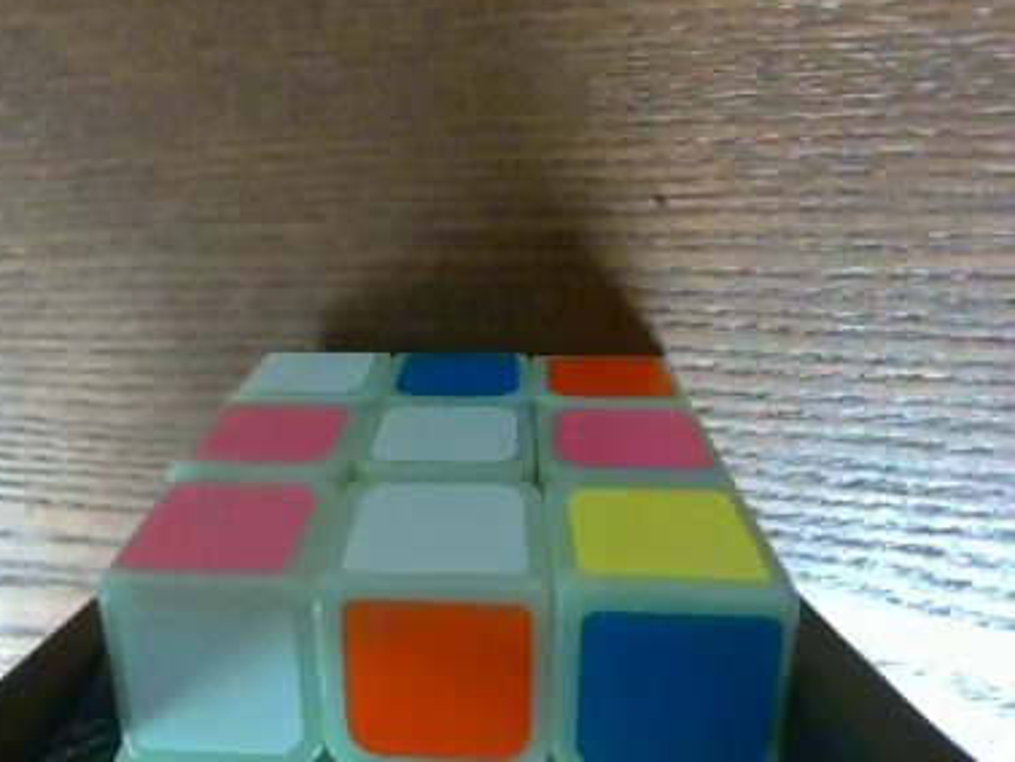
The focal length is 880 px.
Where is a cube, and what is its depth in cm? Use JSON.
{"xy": [432, 599], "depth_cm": 6.9}
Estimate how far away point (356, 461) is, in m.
0.091
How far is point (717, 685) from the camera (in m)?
0.069
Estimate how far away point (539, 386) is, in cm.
10.8
